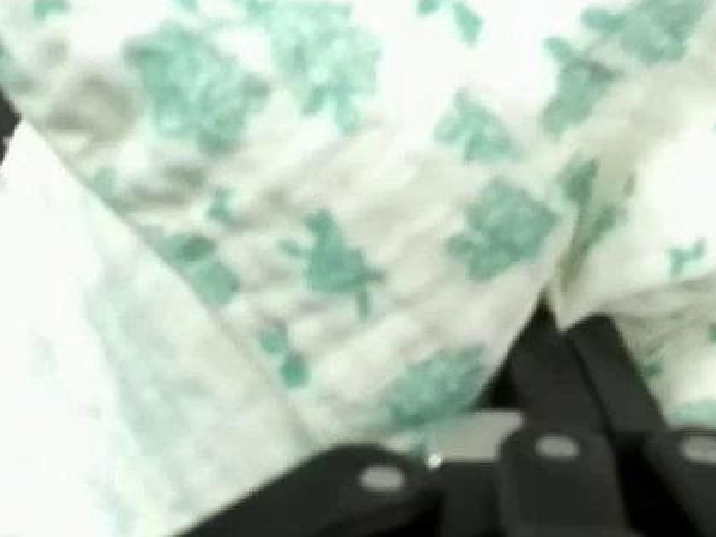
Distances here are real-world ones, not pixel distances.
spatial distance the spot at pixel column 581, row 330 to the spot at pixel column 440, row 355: 20 millimetres
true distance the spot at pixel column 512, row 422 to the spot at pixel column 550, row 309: 23 millimetres
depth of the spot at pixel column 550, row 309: 163 millimetres
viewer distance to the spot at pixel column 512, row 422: 145 millimetres
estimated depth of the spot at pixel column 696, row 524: 115 millimetres
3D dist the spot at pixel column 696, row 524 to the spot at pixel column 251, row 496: 41 millimetres
